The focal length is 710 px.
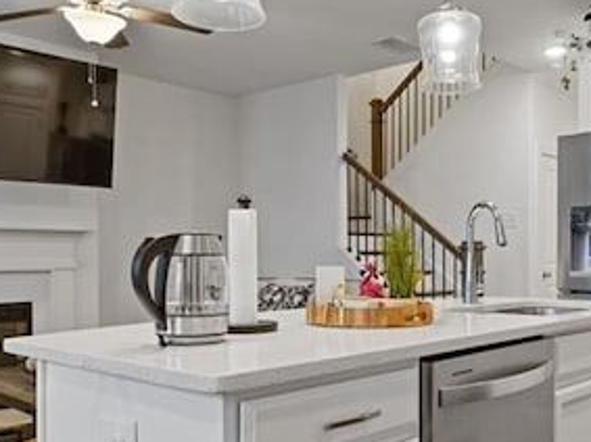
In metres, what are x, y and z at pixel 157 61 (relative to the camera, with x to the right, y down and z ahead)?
(-1.10, -1.30, 6.06)

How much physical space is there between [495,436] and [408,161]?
5652mm

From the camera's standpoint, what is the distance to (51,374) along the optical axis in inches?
63.1

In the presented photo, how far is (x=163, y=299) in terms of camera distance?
159 centimetres

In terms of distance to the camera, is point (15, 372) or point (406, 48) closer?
point (15, 372)

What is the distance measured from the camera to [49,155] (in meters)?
5.19

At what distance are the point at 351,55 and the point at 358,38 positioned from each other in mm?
449

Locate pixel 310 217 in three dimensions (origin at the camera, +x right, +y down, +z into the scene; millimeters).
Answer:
(150, -22, 6516)

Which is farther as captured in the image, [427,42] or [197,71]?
[197,71]

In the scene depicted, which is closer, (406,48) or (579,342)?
(579,342)

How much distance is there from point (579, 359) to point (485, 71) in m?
4.91

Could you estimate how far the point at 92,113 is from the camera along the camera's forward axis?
5.39 m

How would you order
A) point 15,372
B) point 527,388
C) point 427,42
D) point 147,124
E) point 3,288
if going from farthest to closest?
1. point 147,124
2. point 3,288
3. point 15,372
4. point 427,42
5. point 527,388

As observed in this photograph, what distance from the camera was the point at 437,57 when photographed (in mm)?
2750

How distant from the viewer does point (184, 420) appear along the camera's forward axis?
1.27 m

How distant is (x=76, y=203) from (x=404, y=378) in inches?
185

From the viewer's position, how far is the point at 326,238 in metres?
6.37

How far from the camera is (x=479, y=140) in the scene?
665cm

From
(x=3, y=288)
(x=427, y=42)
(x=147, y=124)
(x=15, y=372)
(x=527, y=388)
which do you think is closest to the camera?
(x=527, y=388)

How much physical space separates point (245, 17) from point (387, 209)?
187 inches

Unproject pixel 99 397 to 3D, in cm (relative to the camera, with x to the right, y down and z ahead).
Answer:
(-39, 36, 147)

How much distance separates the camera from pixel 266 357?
1.36 metres

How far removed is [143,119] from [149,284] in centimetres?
522
